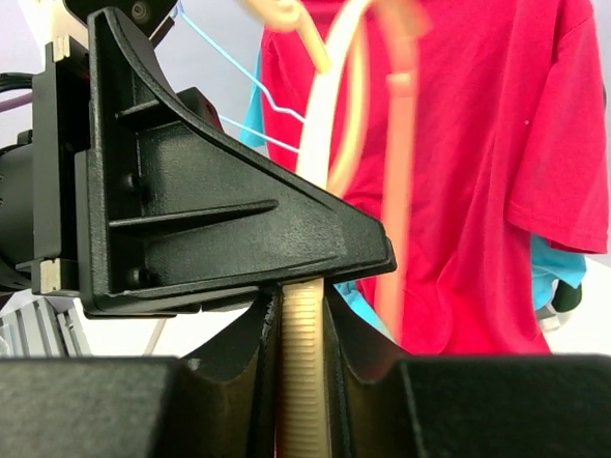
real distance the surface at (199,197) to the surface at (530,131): 12.7 inches
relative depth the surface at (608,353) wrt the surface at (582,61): 8.1 inches
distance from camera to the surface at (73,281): 4.6 inches
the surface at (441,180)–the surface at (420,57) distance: 5.1 inches
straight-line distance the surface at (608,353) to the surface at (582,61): 15.6 inches
